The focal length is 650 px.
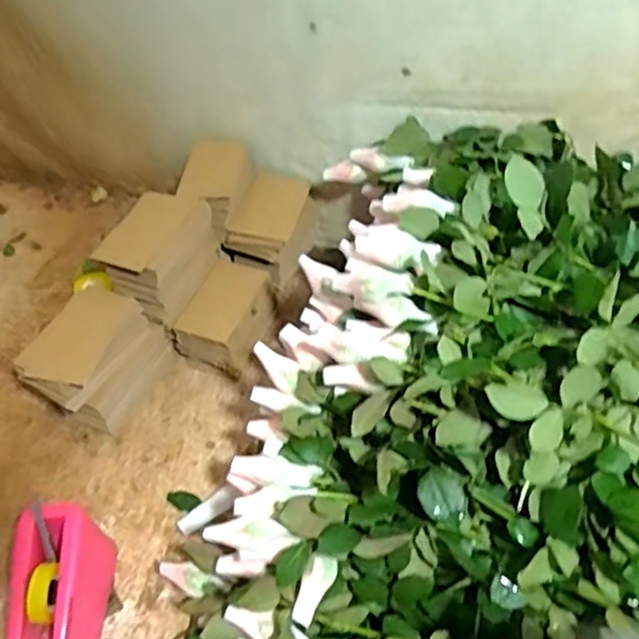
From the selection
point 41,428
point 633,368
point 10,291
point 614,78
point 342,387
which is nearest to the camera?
point 633,368

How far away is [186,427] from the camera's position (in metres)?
0.833

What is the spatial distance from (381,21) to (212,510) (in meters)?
0.609

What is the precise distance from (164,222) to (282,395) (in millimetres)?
318

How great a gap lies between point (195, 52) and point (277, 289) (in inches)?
15.81

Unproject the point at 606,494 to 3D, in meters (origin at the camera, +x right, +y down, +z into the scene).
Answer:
(0.245, 0.150, 0.556)

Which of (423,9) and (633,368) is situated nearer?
(633,368)

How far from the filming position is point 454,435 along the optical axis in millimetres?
611

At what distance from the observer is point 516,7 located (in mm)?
717

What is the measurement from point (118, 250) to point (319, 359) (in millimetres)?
316

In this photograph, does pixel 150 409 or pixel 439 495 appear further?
pixel 150 409

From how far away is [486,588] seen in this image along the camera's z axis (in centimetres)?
57.5

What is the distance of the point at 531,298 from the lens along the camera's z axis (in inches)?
24.34

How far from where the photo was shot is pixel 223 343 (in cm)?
84.3

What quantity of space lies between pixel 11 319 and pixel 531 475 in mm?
753

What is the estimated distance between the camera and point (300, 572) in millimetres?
605

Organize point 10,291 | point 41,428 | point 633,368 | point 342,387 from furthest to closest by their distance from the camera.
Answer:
1. point 10,291
2. point 41,428
3. point 342,387
4. point 633,368

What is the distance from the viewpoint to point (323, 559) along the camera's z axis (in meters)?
0.613

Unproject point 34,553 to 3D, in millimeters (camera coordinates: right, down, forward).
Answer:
(-279, 229, 637)

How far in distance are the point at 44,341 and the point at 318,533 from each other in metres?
0.398

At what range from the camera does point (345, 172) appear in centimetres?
87.8

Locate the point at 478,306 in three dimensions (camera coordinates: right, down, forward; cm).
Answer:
(14.5, -1.2, 59.2)

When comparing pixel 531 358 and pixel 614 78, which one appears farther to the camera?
pixel 614 78
